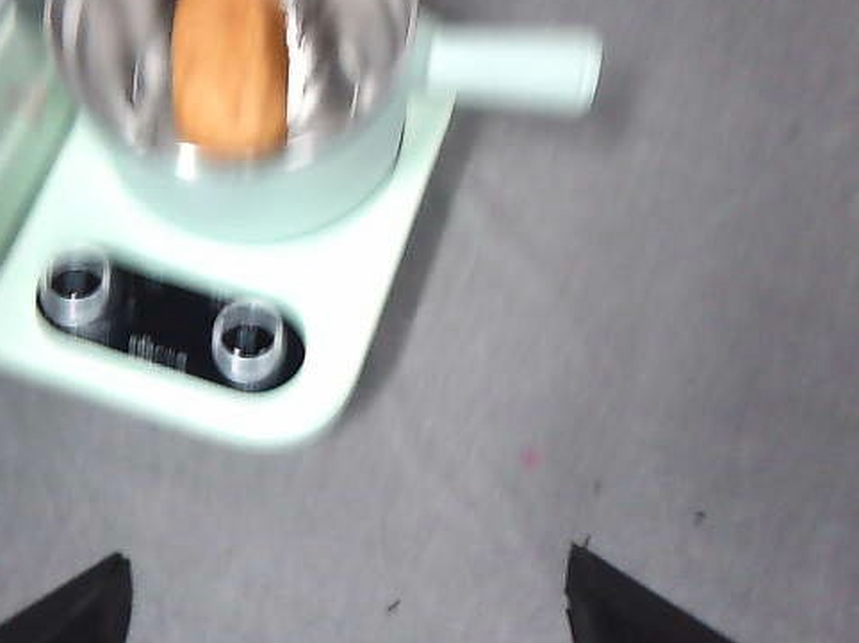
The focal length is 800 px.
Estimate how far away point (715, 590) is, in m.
0.405
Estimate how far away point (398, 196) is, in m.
0.411
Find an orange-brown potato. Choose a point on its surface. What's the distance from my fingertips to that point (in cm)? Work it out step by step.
Where the fingertips would meet: pixel (352, 578), depth ≈ 12.3 cm
Orange-brown potato: pixel (229, 59), depth ≈ 33.6 cm
Forward = object depth - fingertip depth = 33.6 - 12.3 = 21.3 cm
Right of the fingertips ≈ -5.0 cm
Down from the fingertips ≈ -16.6 cm
Total distance = sqrt(forward^2 + right^2 + down^2) = sqrt(21.3^2 + (-5.0)^2 + (-16.6)^2) = 27.5 cm
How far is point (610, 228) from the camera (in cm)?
46.5
